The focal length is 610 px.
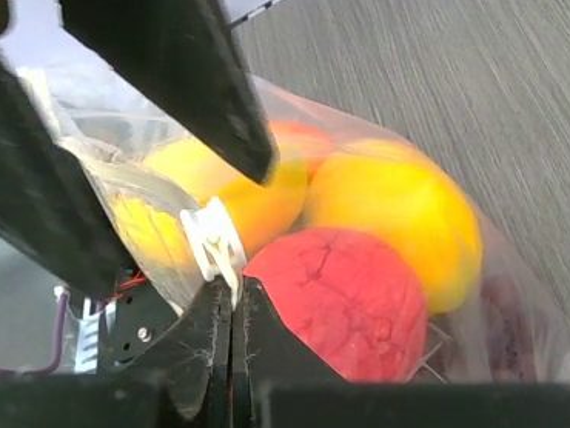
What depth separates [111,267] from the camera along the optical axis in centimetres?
11.5

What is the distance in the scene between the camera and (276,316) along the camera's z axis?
0.112 m

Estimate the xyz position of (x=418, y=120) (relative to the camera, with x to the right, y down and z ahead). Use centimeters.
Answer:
(9.2, -6.5, 42.6)

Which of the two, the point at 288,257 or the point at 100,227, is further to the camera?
the point at 288,257

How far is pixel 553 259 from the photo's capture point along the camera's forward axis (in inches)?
12.93

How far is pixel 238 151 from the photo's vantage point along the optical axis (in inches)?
5.67

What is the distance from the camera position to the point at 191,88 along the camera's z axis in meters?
0.143

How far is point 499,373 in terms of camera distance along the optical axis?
1.002 ft

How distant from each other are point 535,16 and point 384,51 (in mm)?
110

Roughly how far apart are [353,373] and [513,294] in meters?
0.178

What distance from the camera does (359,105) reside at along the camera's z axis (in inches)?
18.22

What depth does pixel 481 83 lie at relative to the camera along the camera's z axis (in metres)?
0.414

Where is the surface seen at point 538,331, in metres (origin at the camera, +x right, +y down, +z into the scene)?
(0.128, 0.059, 0.311)

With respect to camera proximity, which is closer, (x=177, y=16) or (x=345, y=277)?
(x=177, y=16)

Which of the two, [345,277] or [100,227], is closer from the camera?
[100,227]

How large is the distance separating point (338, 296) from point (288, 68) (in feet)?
1.228

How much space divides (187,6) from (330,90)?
0.368 m

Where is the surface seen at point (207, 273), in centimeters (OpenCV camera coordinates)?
(-1.8, 1.4, 13.7)

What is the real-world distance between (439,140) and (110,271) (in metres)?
0.328

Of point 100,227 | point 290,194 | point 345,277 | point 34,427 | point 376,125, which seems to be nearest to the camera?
point 34,427

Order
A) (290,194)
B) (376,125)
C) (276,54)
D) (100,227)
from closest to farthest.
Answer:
1. (100,227)
2. (290,194)
3. (376,125)
4. (276,54)

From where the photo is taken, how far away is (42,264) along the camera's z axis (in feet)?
0.404

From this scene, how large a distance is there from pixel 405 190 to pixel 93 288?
0.453ft
